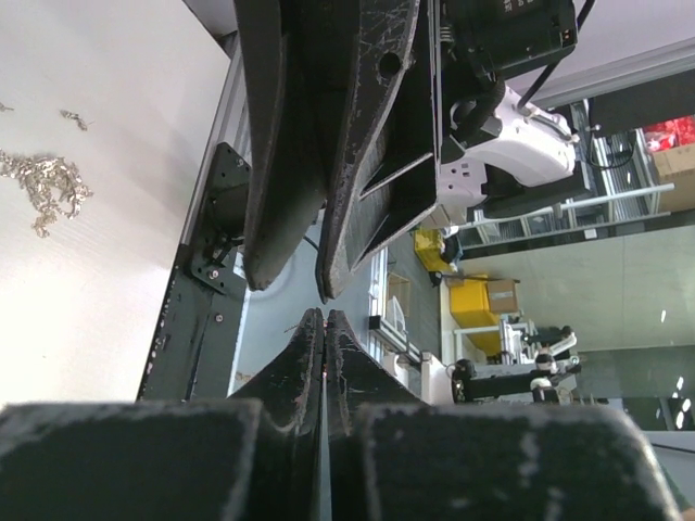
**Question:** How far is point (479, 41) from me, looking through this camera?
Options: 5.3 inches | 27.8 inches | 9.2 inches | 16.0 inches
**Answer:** 9.2 inches

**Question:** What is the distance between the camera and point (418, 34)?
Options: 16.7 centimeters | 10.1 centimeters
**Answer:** 16.7 centimeters

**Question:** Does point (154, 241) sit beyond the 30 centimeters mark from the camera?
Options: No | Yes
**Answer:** Yes

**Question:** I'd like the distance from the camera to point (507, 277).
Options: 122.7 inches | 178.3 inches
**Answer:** 178.3 inches

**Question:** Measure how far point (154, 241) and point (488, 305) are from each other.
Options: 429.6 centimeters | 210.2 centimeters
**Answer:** 429.6 centimeters

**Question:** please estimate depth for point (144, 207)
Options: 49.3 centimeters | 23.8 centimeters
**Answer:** 49.3 centimeters

